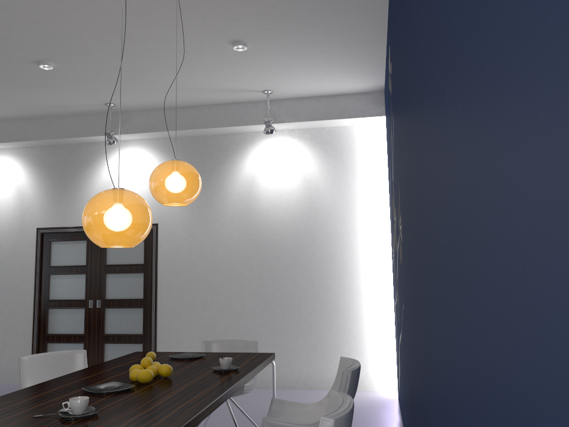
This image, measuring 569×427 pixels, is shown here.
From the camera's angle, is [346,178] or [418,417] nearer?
[418,417]

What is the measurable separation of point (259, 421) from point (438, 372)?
3611mm

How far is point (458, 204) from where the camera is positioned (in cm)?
118

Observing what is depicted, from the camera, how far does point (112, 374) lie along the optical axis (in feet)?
10.5

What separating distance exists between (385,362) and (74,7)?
4.86m

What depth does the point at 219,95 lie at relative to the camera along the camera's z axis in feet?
20.4

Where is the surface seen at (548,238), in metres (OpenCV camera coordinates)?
(0.29, 0.03, 0.58)

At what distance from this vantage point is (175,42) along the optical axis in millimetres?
4775

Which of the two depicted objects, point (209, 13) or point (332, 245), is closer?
point (209, 13)

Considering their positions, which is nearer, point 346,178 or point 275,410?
point 275,410

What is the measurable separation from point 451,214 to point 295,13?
136 inches

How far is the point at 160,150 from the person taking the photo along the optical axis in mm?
6937

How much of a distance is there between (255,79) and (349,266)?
2.46 meters

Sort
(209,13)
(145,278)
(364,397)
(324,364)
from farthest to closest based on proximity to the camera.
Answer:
(145,278), (324,364), (364,397), (209,13)

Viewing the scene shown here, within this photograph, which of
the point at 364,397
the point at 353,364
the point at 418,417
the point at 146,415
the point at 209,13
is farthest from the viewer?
the point at 364,397

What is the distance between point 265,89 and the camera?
19.9ft

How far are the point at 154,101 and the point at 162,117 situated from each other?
306mm

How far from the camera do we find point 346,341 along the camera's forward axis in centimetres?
626

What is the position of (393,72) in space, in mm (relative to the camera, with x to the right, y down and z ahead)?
(806, -1040, 3877)

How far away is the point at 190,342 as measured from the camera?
21.6 ft

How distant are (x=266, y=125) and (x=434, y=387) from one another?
4.58 metres

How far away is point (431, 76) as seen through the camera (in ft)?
5.14

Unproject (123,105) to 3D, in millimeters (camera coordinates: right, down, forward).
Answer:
(-2011, -1350, 6505)
